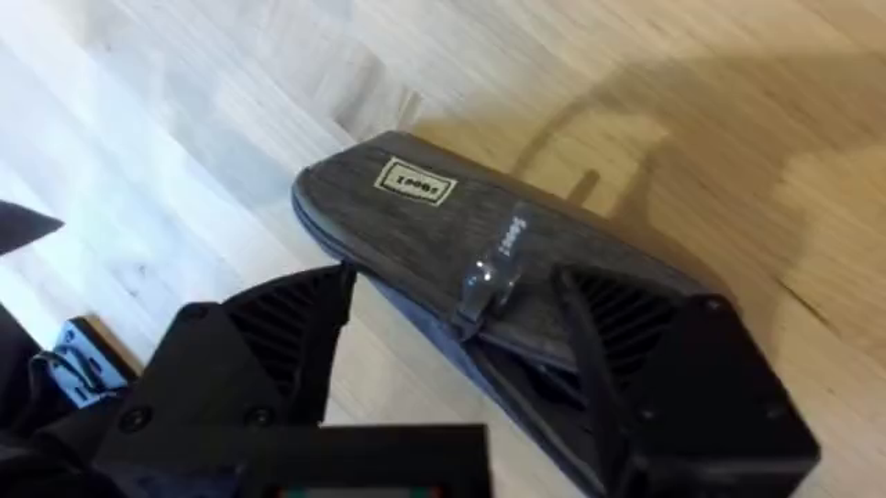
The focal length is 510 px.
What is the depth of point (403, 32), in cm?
28.4
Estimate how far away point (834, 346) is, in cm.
23.7
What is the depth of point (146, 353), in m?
0.413
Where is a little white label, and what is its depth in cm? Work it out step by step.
Location: (404, 179)
Opposite edges: (382, 171), (447, 195)
Apparent span = sqrt((447 - 382)^2 + (195 - 171)^2) = 69 px
True span ≈ 3.6 cm
Distance = focal length * true span / apparent span = 510 * 3.6 / 69 = 26.6 cm
